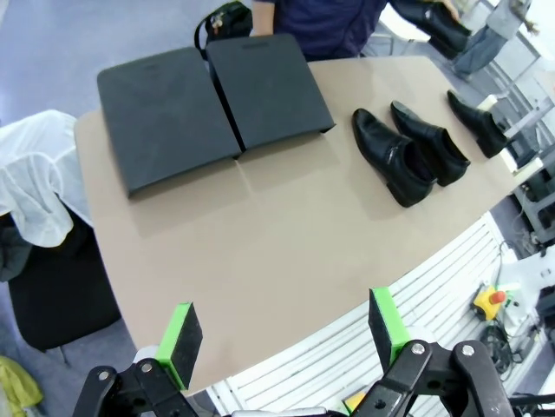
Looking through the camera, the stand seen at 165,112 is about 0.517 m away.
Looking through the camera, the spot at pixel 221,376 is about 0.462 m away.
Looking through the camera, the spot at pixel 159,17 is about 1.979 m away.
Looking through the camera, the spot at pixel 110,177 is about 0.535 m away.
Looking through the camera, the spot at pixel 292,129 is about 0.606 m away.
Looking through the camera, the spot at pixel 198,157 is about 0.527 m away.
